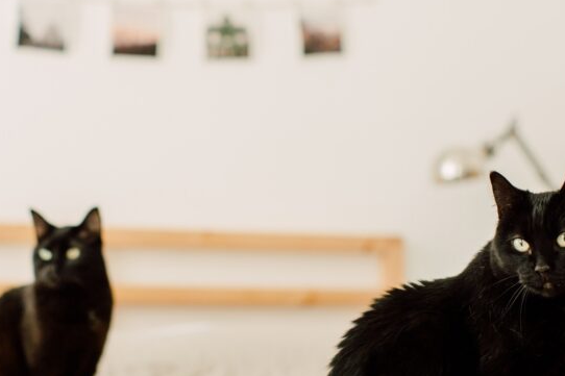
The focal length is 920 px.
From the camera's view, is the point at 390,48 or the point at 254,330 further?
the point at 390,48

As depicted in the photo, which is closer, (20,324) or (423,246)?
(20,324)

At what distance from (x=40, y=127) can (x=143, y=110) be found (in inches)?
12.9

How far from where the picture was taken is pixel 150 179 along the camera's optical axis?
9.61 ft

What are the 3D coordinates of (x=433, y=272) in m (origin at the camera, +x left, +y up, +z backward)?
(-0.50, -0.28, -3.05)

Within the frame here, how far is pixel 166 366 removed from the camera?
2.45m

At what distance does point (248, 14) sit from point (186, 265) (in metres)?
0.86

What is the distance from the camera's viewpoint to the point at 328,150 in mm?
3054

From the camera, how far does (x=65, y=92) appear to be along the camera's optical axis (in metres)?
2.91

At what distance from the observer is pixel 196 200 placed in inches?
116

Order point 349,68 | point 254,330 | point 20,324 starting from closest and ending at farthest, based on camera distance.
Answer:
point 20,324, point 254,330, point 349,68

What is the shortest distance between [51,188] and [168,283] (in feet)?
1.54

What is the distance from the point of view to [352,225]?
120 inches

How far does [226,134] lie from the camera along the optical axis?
301cm

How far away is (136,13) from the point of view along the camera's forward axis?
2.98 meters

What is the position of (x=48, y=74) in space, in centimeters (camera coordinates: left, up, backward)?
(74, 36, -290)

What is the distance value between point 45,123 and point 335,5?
1.03m

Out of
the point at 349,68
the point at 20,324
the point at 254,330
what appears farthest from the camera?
the point at 349,68

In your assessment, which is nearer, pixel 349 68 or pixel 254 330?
pixel 254 330

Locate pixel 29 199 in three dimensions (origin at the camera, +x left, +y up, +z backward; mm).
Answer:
(777, -35, -2811)

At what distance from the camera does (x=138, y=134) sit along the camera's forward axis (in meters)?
2.94

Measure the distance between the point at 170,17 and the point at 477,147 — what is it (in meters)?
1.10

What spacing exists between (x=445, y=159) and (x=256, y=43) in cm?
78
